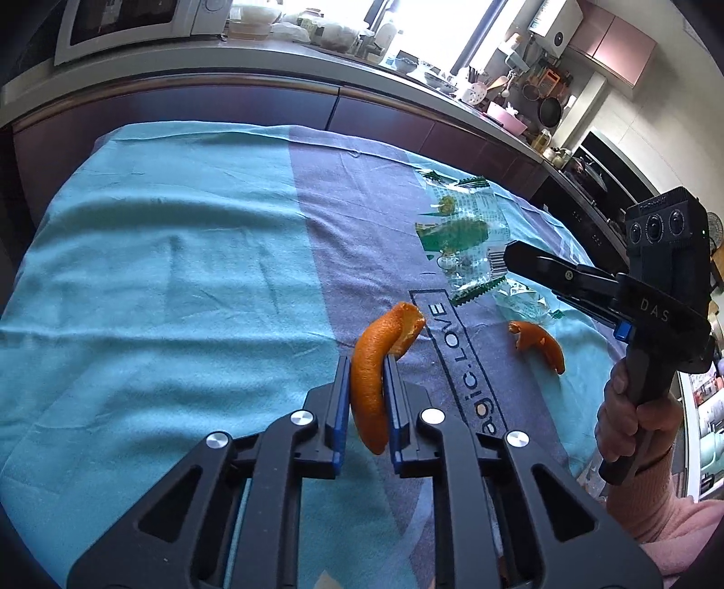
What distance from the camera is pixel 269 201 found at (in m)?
0.208

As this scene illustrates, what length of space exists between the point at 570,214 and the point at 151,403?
71.11 inches

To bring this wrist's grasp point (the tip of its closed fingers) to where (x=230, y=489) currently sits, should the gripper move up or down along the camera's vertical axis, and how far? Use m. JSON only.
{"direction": "down", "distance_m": 0.021}

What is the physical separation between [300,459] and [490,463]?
5.5 centimetres

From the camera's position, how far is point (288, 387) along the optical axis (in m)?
0.131

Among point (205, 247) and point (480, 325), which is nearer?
point (205, 247)

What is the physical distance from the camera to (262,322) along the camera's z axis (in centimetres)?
14.6

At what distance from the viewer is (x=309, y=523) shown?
0.092 m

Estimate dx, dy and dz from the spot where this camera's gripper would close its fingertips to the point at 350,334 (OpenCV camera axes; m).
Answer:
(-0.009, -0.010, 0.035)

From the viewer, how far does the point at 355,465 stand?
11.8 cm

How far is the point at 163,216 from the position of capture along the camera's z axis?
154 millimetres

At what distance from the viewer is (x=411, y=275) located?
8.71 inches

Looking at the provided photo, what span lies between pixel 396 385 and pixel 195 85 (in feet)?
1.827

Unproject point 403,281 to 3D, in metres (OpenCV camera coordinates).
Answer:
(0.029, -0.009, 0.213)

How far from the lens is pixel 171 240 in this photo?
14.9 cm

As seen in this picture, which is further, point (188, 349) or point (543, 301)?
point (543, 301)

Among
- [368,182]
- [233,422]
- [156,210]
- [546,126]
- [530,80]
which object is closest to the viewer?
[233,422]

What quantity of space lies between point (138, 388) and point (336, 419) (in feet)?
0.328

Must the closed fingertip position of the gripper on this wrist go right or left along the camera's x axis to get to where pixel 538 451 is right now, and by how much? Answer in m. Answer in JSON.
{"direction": "right", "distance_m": 0.050}

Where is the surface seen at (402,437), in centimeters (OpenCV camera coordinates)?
(1.1, 4.3, 7.4)

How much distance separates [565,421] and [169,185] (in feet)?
1.335

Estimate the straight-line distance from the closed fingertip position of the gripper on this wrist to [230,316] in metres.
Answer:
0.077

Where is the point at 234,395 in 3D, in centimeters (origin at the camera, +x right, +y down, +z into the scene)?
(-6.2, 4.9, 11.6)

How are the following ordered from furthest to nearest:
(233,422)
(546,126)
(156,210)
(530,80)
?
(546,126), (530,80), (156,210), (233,422)

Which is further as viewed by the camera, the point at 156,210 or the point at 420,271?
the point at 420,271

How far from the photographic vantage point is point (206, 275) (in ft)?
0.484

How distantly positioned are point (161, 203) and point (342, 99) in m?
0.528
